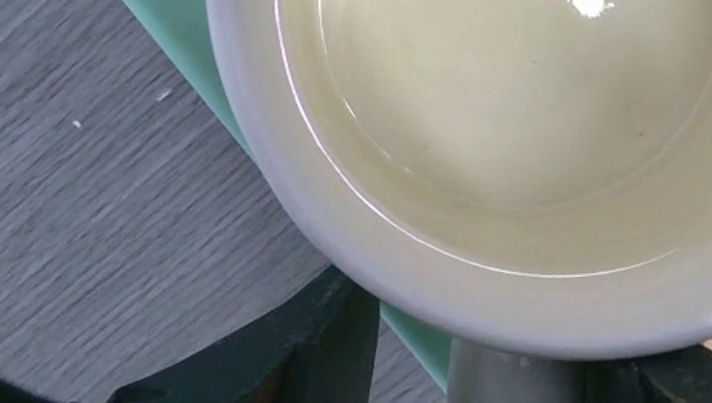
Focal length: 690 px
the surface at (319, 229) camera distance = 8.7 cm
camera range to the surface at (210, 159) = 17.3 cm
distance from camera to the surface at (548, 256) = 9.9 cm
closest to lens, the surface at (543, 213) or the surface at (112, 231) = the surface at (543, 213)
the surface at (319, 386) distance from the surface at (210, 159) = 9.1 cm
